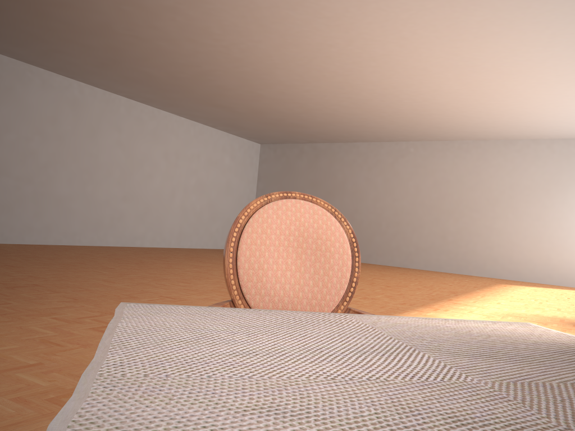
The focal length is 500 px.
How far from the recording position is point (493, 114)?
1175cm

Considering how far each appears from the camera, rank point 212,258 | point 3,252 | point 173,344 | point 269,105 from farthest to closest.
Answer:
point 269,105, point 212,258, point 3,252, point 173,344

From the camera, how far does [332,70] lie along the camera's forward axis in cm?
969

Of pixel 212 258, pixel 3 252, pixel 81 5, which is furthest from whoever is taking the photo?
pixel 212 258

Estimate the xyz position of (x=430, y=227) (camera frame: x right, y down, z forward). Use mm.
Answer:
(4392, 167, 15303)

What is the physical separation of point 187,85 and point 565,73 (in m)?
7.75

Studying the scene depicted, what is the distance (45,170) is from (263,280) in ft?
38.3

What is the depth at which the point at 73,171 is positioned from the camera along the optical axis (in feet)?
39.8

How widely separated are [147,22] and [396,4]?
401 centimetres

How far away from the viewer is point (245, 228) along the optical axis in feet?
4.37

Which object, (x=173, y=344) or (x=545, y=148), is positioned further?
(x=545, y=148)

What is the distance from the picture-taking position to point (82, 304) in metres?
4.46

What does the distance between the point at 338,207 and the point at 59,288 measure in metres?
12.5

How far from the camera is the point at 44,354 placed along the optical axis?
9.20ft

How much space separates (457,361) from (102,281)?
6.08 m

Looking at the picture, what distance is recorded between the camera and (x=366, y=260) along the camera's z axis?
1631 centimetres

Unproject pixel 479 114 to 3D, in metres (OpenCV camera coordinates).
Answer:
(4.57, -2.56, 11.86)

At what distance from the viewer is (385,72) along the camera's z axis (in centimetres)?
951

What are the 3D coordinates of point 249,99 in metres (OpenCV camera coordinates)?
(-0.95, -3.04, 12.35)

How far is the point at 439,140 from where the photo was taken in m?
15.2

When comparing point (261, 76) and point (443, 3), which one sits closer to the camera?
point (443, 3)

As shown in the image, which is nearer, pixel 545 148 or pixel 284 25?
pixel 284 25

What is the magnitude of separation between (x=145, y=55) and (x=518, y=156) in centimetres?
1041
